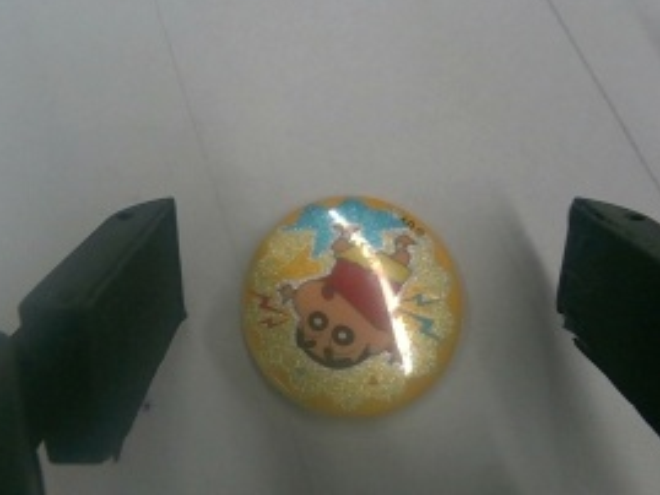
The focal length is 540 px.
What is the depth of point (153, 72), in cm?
12.9
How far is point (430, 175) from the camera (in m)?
0.12
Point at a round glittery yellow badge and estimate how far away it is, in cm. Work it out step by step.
Position in the image: (352, 317)
Endpoints: (352, 197), (352, 415)
Apparent size = 415 − 197 = 218 px
Physical size ≈ 4.3 cm
Distance = focal length × physical size ÷ apparent size = 540 × 4.3 ÷ 218 = 10.7 cm
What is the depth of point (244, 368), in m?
0.11
